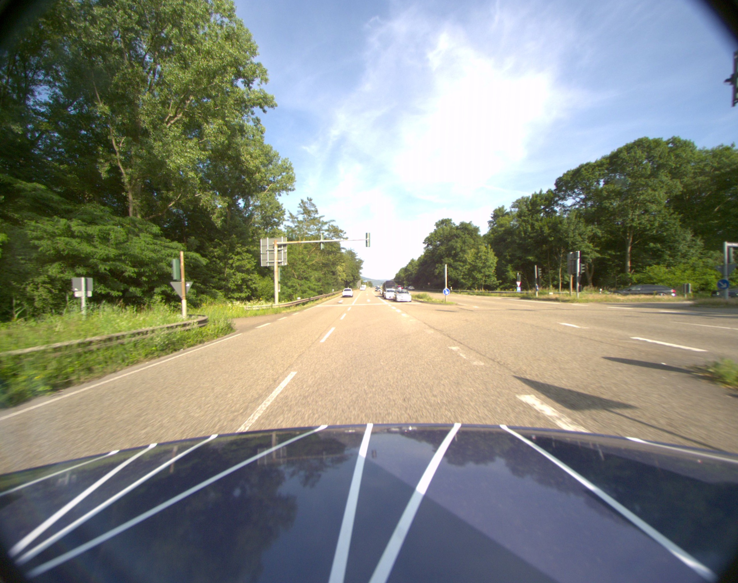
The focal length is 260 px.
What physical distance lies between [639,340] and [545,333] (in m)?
2.17

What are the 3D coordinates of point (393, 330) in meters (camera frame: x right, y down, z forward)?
(0.91, 1.42, 10.31)

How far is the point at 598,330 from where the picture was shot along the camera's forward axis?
8.57 metres

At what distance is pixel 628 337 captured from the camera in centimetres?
756

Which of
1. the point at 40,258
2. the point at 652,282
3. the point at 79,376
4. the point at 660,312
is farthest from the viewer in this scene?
the point at 652,282

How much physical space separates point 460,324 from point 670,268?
45771mm

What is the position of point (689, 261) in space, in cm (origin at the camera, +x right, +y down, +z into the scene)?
(4497, -461, 3652)

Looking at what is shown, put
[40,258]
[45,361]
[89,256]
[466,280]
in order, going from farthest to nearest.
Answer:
[466,280] → [89,256] → [40,258] → [45,361]

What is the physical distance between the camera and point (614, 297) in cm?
2090

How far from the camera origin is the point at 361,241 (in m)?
20.5

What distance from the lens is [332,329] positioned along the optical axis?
1138 centimetres

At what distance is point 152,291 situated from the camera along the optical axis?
24735mm

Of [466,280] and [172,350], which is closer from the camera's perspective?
[172,350]

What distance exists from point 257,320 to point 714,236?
64.1 m

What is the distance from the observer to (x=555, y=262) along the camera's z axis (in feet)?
171

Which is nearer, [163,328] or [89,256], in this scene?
[163,328]

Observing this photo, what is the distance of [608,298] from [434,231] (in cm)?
5345

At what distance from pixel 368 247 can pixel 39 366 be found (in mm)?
17717

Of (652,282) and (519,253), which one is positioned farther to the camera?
(519,253)

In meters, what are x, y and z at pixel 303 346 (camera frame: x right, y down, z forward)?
(-2.06, 1.63, 8.05)

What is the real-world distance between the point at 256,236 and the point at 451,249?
143ft

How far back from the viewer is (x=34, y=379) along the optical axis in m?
4.37

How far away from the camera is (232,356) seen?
711 cm
